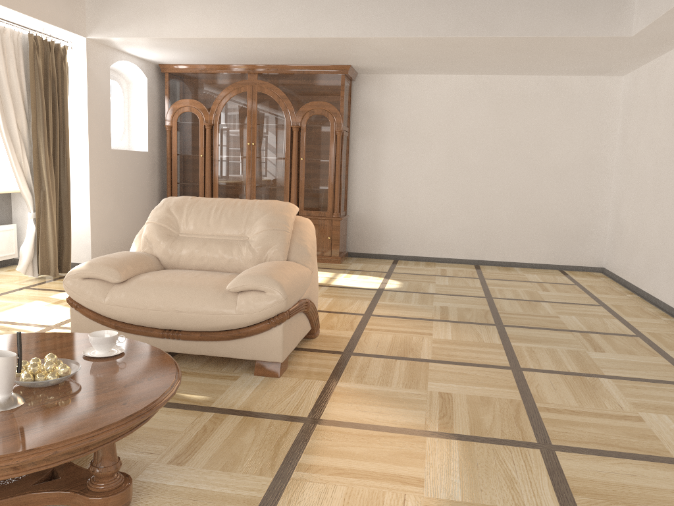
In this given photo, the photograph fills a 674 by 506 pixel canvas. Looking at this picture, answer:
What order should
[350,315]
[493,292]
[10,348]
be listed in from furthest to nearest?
[493,292]
[350,315]
[10,348]

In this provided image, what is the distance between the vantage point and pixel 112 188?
6.32 meters

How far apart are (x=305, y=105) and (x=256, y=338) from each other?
4326 millimetres

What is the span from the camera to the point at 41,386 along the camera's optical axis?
1.84 metres

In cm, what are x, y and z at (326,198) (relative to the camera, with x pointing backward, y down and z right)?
(-697, -65, -13)

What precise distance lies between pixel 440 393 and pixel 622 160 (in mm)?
4822

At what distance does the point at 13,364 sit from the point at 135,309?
1.48 m

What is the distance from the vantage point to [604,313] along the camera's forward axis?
4.91 metres

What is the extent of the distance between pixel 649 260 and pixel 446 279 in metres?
1.94

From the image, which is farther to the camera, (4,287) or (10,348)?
(4,287)

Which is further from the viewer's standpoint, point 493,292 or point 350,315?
point 493,292

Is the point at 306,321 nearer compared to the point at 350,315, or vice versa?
the point at 306,321

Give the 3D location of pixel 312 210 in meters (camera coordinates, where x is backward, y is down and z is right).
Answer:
(-7.02, -0.51, -0.29)

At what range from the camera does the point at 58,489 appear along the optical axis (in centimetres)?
184

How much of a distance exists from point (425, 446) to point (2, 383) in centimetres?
157

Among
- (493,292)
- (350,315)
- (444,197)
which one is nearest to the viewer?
(350,315)

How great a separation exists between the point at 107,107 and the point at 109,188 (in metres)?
0.86

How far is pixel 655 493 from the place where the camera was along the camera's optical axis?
6.89ft

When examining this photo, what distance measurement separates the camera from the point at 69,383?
1898 millimetres

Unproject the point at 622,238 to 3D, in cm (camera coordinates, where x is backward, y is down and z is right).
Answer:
(-640, -16, 313)

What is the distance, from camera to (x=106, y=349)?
219cm

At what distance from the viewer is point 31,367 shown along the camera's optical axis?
1.86 metres

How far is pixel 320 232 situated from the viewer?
700 cm
